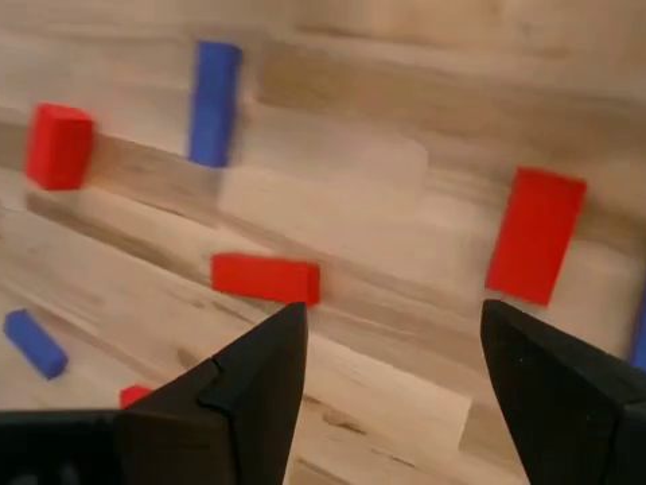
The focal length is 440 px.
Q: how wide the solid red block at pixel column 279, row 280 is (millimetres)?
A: about 26 millimetres
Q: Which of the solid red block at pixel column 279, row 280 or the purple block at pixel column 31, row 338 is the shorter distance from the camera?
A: the solid red block
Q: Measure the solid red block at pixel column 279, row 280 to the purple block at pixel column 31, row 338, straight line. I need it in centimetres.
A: about 30.7 centimetres
